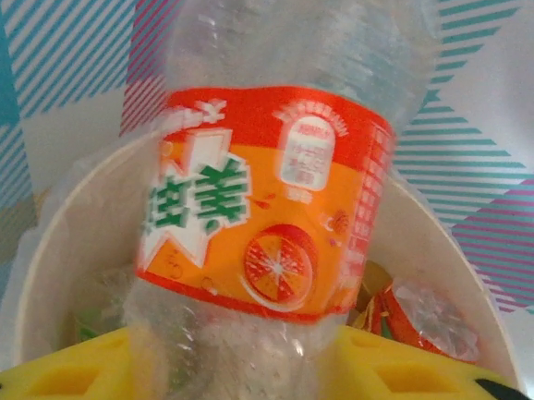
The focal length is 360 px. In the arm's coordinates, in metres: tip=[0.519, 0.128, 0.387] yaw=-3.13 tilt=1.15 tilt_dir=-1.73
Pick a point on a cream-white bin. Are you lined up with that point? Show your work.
Cream-white bin: pixel (35, 261)
Going straight down, the gripper lands at: (236, 344)
Gap right in the image ≈ -0.063 m
Gap up in the image ≈ 0.044 m
Image right, in the arm's axes = (cos(yaw), sin(yaw)) = (cos(-3.13), sin(-3.13)) = (-1.000, -0.012)
Image up, in the arm's axes = (-sin(yaw), cos(yaw)) = (0.012, -1.000)
Move = gap right × image right + gap up × image up = -0.063 × (-1.000, -0.012) + 0.044 × (0.012, -1.000) = (0.064, -0.043) m
Target = tip + move = (0.519, 0.128) + (0.064, -0.043) = (0.583, 0.085) m
Distance to move = √(0.064² + (-0.043)²) = 0.077 m
Lined up (within 0.02 m)? 0.077 ≥ 0.02, so no
